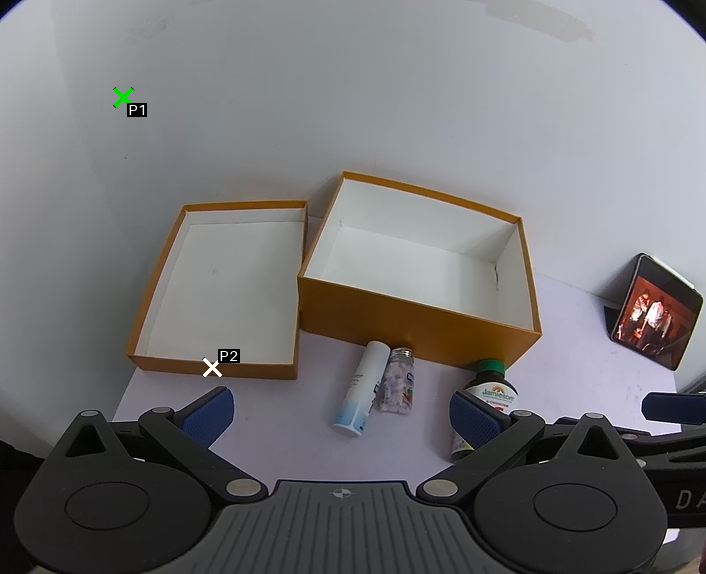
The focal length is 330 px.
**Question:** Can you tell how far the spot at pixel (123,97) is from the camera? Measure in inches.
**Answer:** around 20.0 in

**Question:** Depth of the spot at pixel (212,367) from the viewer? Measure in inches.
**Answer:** around 18.6 in

